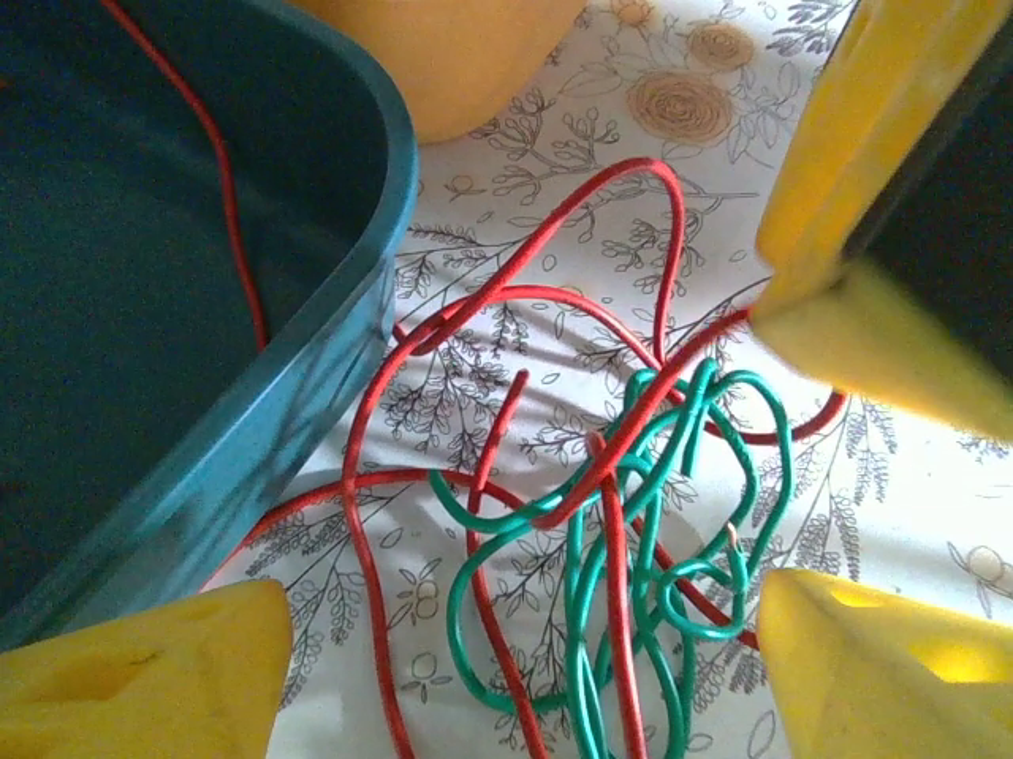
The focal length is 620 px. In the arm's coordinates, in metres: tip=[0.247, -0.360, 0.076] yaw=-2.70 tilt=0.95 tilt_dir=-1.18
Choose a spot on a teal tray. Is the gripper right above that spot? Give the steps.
Teal tray: at (317, 380)
Spot straight below the gripper: (505, 641)
Offset right in the picture ~ -0.039 m
Offset up in the picture ~ 0.043 m
Picture right, in the arm's axes = (cos(yaw), sin(yaw)) = (cos(-2.70), sin(-2.70)) = (-0.904, -0.427)
Picture up, in the arm's axes = (-sin(yaw), cos(yaw)) = (0.427, -0.904)
Move = offset right * picture right + offset up * picture up = -0.039 * (-0.904, -0.427) + 0.043 * (0.427, -0.904) = (0.054, -0.022) m
Target = tip + move = (0.247, -0.360) + (0.054, -0.022) = (0.301, -0.382) m
Length of the move = sqrt(0.054**2 + (-0.022)**2) = 0.058 m
Lined up (within 0.02 m)? 0.058 >= 0.02, so no
